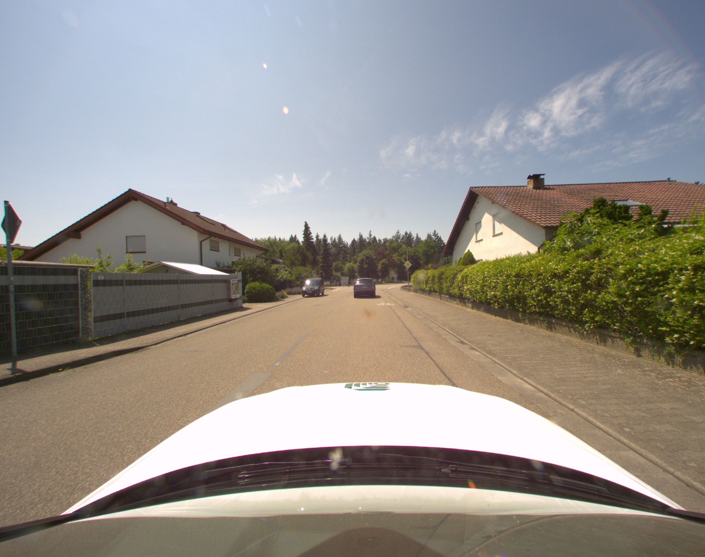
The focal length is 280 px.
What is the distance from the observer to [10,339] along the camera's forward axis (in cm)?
631

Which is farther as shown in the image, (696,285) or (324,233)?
(324,233)

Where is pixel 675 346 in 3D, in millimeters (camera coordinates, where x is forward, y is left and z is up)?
(3918, -4811, -994)

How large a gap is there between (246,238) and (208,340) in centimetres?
2701

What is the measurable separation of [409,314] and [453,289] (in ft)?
11.8

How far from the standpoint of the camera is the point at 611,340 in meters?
5.03

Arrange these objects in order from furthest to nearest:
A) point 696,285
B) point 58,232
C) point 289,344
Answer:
point 58,232 > point 289,344 > point 696,285

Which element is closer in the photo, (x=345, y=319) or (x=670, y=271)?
(x=670, y=271)

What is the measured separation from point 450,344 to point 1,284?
9.82 metres

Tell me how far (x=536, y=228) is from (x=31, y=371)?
683 inches

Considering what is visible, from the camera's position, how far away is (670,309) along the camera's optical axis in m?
3.80

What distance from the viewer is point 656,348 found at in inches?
166

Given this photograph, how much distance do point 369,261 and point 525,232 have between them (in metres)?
61.4

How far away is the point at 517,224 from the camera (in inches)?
590

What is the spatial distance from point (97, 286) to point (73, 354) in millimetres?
2679

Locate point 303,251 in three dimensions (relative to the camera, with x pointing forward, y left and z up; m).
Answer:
(48.18, 8.44, 4.66)

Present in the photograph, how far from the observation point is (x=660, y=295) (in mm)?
3777

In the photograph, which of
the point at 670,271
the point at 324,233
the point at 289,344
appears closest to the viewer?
the point at 670,271

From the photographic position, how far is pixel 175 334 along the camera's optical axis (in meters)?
8.61

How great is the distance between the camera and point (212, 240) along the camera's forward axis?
23387 millimetres

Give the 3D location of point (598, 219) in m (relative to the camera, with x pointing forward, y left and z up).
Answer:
(7.13, -6.59, 1.56)

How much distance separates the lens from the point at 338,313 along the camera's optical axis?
12.2 m

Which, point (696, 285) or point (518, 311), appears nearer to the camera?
point (696, 285)
